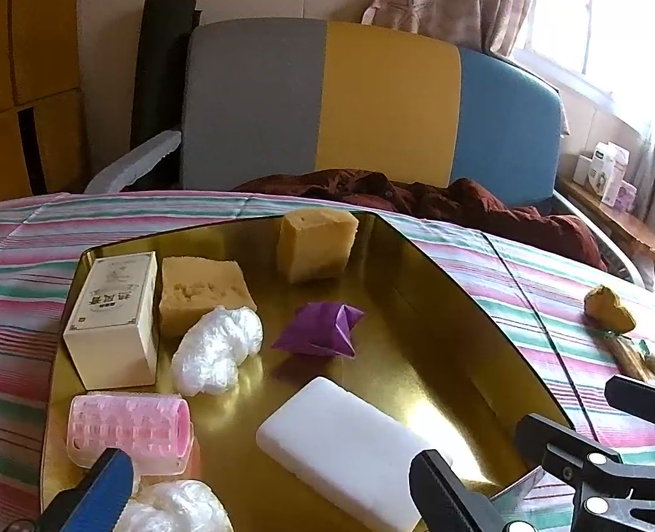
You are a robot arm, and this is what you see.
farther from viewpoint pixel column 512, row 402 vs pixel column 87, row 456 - Pixel column 512, row 402.
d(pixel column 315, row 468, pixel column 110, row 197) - 19.8 inches.
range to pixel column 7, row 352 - 8.5 inches.
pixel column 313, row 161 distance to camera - 39.0 inches.
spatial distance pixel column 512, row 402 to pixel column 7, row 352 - 15.5 inches.
